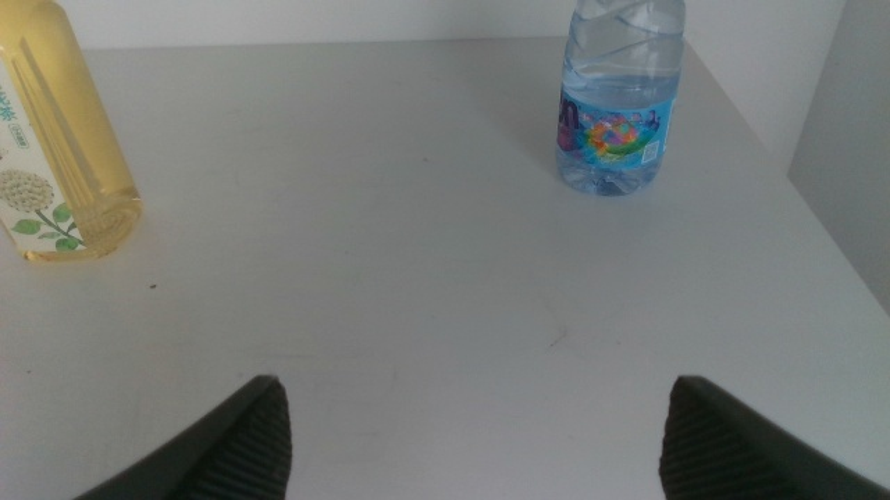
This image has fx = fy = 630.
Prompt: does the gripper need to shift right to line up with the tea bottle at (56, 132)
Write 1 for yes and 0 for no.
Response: 0

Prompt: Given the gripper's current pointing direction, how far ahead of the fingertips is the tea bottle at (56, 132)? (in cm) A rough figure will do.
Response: About 22 centimeters

